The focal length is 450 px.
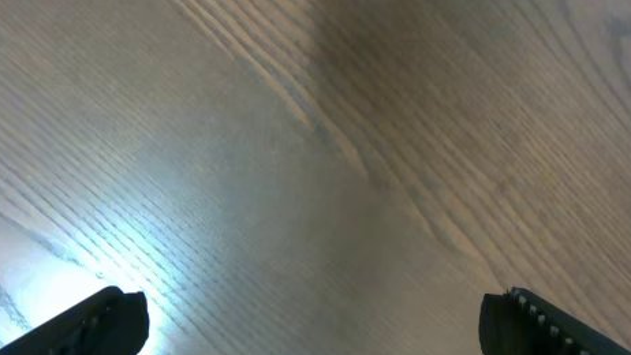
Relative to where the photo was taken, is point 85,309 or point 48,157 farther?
point 48,157

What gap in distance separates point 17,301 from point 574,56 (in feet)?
1.617

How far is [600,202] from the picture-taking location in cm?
40.0

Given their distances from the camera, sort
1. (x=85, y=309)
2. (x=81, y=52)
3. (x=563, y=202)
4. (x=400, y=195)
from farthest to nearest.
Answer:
1. (x=563, y=202)
2. (x=400, y=195)
3. (x=81, y=52)
4. (x=85, y=309)

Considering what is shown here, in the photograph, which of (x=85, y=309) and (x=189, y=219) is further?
(x=189, y=219)

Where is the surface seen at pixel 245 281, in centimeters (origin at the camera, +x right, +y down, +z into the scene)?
(-5.5, 8.1, 35.1)

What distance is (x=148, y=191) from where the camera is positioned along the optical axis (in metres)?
0.334

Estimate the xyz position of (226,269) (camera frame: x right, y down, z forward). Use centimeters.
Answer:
(-6.9, 7.1, 34.8)

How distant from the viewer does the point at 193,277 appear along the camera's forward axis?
34.4cm

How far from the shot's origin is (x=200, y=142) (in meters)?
0.338

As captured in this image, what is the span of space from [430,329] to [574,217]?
0.164m

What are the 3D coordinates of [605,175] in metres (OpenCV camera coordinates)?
(0.264, -0.002, 0.400)

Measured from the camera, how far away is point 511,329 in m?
0.095

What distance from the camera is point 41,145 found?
319mm

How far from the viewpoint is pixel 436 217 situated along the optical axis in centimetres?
37.4

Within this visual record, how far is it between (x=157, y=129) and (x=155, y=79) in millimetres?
37

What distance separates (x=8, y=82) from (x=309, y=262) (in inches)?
10.16

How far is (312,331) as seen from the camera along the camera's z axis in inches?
14.27

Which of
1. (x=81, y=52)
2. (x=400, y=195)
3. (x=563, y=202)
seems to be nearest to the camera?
(x=81, y=52)

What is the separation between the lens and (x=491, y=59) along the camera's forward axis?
1.225ft

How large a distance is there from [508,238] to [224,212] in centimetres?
24.3

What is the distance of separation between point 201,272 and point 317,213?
10.0 centimetres

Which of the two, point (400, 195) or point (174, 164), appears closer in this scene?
point (174, 164)
